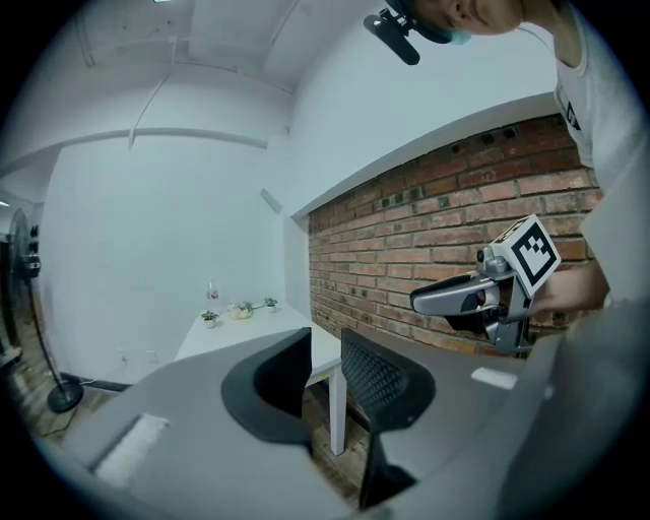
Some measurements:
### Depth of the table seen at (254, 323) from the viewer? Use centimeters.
Maybe 69.7 cm.

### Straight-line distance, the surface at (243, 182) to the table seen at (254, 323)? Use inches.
Approximately 41.9 in.

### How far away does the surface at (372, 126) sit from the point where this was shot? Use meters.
Estimated at 0.472 m.

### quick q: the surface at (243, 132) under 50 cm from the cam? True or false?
false

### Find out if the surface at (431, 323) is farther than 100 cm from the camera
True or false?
false

